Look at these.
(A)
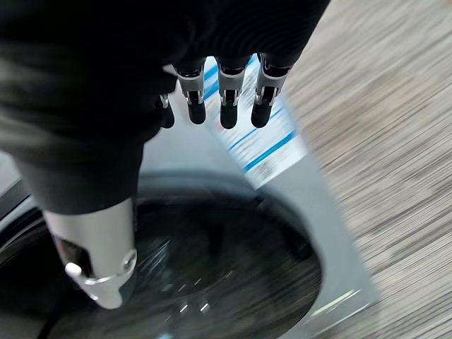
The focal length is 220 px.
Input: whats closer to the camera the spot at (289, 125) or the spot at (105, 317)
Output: the spot at (289, 125)
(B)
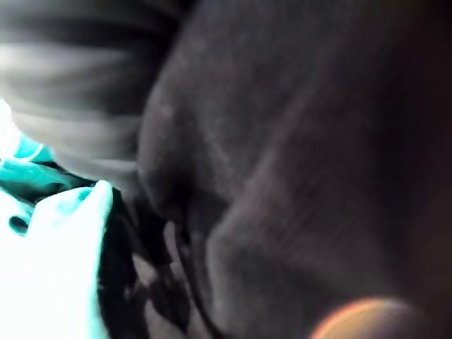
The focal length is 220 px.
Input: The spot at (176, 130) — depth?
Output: approx. 2.9 inches
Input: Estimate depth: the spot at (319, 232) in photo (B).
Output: approx. 2.7 inches
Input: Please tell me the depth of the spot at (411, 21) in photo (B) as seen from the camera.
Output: approx. 2.5 inches
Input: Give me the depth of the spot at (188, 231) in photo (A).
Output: approx. 8.9 inches
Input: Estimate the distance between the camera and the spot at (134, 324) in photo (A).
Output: approx. 10.9 inches
